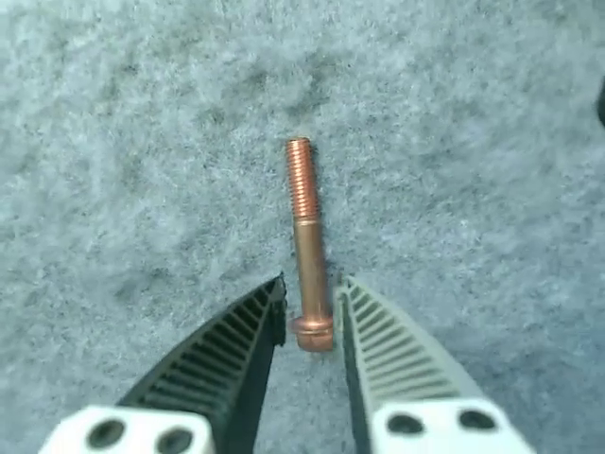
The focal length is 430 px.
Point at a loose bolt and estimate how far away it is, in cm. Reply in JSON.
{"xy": [304, 237], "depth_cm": 14.9}
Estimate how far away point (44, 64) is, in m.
0.15
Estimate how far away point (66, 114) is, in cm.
15.2
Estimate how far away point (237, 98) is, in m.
0.15
